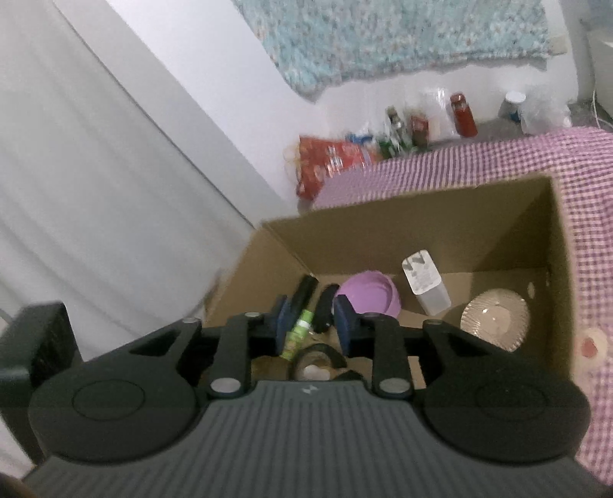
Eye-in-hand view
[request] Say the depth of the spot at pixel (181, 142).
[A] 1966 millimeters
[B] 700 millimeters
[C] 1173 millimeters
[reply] [C]
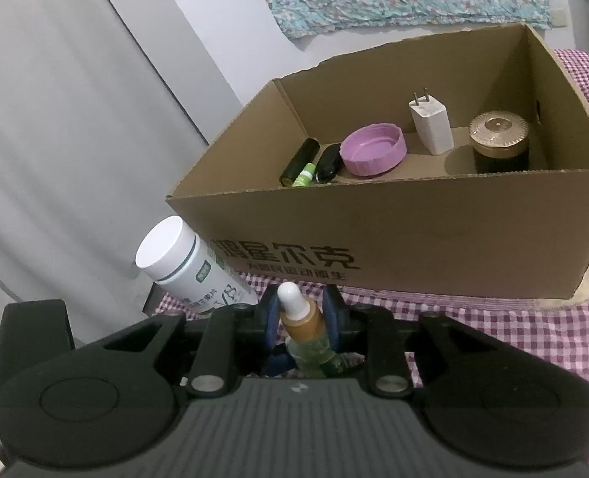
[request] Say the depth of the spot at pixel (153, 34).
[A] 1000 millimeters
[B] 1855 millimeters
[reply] [A]
